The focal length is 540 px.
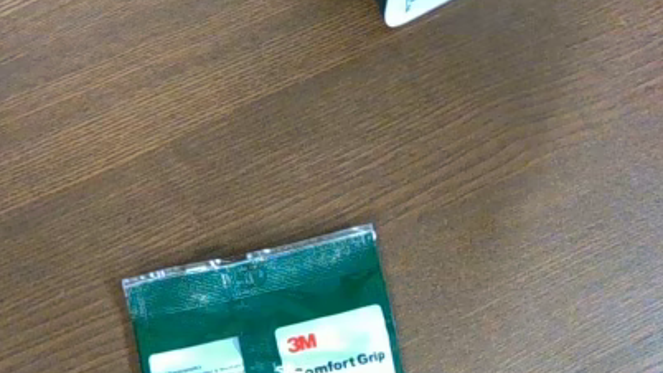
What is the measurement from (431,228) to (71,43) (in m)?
0.246

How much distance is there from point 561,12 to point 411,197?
0.155 metres

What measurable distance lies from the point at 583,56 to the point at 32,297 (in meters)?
0.363

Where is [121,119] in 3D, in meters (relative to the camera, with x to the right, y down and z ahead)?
(-0.127, -0.041, 0.314)

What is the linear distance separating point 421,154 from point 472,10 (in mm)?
100

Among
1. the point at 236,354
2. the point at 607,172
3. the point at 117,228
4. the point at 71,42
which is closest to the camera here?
the point at 236,354

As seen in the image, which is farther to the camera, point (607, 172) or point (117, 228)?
point (607, 172)

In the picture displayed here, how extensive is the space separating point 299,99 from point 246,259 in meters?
0.103

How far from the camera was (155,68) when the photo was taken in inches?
12.73

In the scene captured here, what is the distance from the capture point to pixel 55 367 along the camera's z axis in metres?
0.278

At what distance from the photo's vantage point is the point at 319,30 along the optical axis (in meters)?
0.342

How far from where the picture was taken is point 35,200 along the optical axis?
0.297 m

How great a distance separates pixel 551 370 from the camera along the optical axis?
0.314 m

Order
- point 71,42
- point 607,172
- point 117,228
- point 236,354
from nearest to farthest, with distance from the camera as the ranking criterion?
point 236,354
point 117,228
point 71,42
point 607,172

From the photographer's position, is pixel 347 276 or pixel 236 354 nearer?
pixel 236 354

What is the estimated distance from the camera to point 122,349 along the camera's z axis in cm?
28.5

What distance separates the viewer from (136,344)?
0.938 feet

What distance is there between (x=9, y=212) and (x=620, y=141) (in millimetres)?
369

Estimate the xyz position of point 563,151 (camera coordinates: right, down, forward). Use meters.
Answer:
(0.138, -0.020, 0.344)

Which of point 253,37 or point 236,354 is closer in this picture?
point 236,354

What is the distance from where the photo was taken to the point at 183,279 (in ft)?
0.952

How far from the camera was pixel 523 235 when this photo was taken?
329mm

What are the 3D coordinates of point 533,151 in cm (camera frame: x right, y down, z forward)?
(12.0, -2.1, 34.2)
